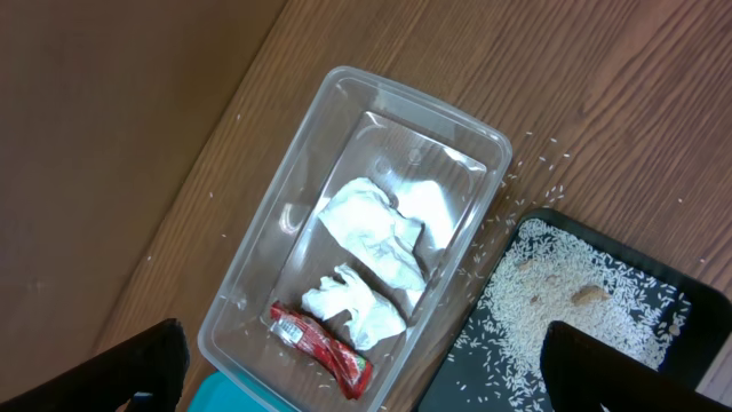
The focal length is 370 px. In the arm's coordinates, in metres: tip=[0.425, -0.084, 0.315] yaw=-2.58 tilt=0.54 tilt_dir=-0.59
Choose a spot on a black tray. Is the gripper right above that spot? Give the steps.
Black tray: pixel (694, 348)
Going straight down, the gripper lands at: (434, 255)
Gap right in the picture ~ 0.230 m
Gap up in the picture ~ -0.076 m
Picture right, in the arm's axes = (cos(yaw), sin(yaw)) = (cos(-2.58), sin(-2.58)) = (-0.846, -0.533)
Picture up, in the arm's axes = (-sin(yaw), cos(yaw)) = (0.533, -0.846)
Move = gap right * picture right + gap up * picture up = 0.230 * (-0.846, -0.533) + (-0.076) * (0.533, -0.846) = (-0.235, -0.058) m
Target = tip + move = (0.425, -0.084) + (-0.235, -0.058) = (0.190, -0.142) m
Distance to move = sqrt((-0.235)**2 + (-0.058)**2) = 0.242 m
Lined up (within 0.02 m)? 0.242 >= 0.02, so no
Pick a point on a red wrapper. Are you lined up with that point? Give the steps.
Red wrapper: pixel (295, 327)
Going straight down, the gripper lands at: (434, 255)
Gap right in the picture ~ -0.152 m
Gap up in the picture ~ -0.083 m
Picture right, in the arm's axes = (cos(yaw), sin(yaw)) = (cos(-2.58), sin(-2.58)) = (-0.846, -0.533)
Picture up, in the arm's axes = (-sin(yaw), cos(yaw)) = (0.533, -0.846)
Move = gap right * picture right + gap up * picture up = -0.152 * (-0.846, -0.533) + (-0.083) * (0.533, -0.846) = (0.084, 0.151) m
Target = tip + move = (0.425, -0.084) + (0.084, 0.151) = (0.509, 0.067) m
Distance to move = sqrt(0.084**2 + 0.151**2) = 0.173 m
Lined up (within 0.02 m)? 0.173 >= 0.02, so no
